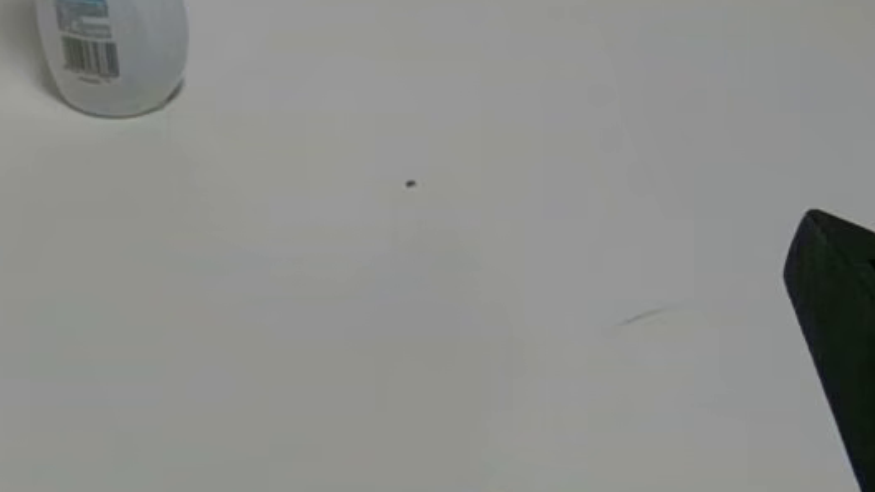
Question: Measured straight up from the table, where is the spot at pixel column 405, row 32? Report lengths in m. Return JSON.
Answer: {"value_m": 0.000}

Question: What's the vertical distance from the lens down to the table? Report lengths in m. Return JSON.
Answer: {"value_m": 0.195}

